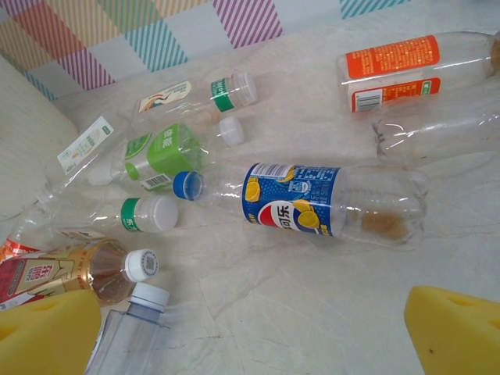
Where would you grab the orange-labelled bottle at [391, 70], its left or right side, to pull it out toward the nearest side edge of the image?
right

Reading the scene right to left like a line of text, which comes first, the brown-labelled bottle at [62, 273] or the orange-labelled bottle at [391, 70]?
the orange-labelled bottle

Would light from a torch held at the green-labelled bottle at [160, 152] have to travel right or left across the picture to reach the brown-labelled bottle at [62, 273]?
left

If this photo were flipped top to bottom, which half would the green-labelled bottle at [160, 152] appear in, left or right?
left

